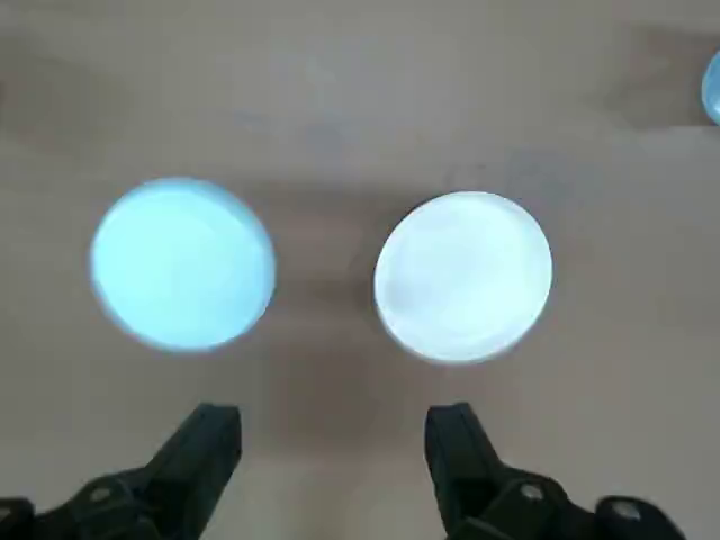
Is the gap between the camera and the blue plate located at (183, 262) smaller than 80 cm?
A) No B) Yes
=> B) Yes
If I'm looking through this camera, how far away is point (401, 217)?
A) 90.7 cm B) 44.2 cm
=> B) 44.2 cm
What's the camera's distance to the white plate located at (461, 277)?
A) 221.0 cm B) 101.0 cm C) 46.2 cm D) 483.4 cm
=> C) 46.2 cm
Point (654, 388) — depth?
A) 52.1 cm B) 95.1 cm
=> A) 52.1 cm
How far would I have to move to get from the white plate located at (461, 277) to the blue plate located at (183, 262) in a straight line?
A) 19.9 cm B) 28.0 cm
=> B) 28.0 cm
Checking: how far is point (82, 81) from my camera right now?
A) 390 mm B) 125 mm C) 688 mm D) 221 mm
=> A) 390 mm
